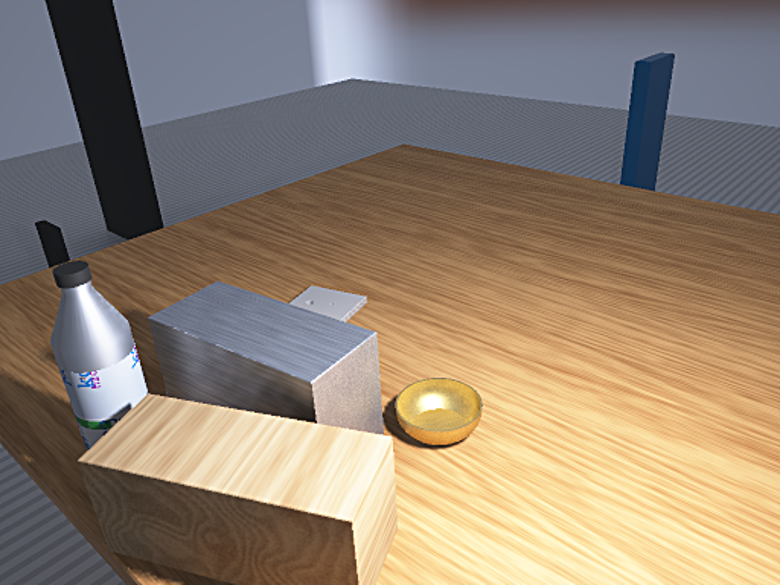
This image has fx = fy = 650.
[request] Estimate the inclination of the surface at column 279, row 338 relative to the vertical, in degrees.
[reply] 90
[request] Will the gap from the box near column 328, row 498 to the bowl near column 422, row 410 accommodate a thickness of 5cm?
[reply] yes
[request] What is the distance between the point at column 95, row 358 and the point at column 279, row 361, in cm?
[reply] 17
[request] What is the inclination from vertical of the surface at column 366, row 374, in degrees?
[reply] 0
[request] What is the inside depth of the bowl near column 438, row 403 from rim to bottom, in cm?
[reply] 3
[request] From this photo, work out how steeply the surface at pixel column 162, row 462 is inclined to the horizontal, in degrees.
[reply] 0
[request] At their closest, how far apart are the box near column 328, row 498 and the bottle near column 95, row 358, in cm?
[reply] 3
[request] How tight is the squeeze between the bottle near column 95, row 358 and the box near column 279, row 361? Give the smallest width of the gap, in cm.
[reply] 3
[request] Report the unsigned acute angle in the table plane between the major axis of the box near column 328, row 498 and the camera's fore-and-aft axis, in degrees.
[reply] 71
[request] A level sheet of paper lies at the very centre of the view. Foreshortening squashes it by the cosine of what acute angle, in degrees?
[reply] 62
